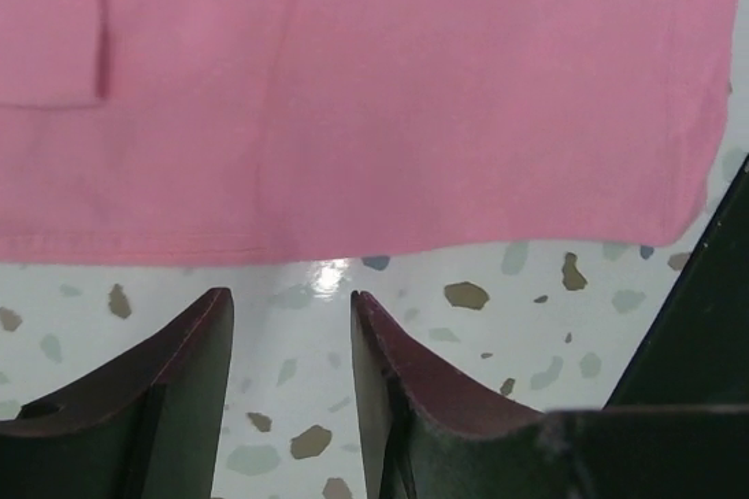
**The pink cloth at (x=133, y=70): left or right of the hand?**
left

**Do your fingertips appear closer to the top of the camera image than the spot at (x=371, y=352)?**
yes

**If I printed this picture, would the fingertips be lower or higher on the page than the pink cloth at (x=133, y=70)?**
lower

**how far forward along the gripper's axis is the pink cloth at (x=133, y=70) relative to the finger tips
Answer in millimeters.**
83

